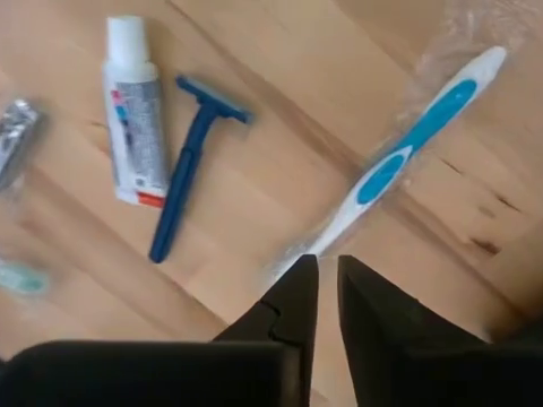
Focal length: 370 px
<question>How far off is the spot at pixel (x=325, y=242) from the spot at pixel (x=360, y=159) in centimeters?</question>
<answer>About 5.1 cm</answer>
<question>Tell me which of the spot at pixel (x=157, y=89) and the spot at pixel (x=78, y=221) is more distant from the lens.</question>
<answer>The spot at pixel (x=78, y=221)</answer>
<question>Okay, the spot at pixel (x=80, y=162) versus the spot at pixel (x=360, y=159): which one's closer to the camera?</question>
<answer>The spot at pixel (x=360, y=159)</answer>
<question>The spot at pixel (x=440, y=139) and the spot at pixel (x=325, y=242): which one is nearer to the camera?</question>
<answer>The spot at pixel (x=440, y=139)</answer>
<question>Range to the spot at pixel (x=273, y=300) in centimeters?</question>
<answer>About 7.5 cm</answer>
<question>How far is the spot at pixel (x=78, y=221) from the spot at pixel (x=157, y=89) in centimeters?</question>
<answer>About 11.3 cm</answer>
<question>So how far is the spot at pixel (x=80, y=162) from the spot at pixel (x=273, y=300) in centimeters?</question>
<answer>About 19.3 cm</answer>
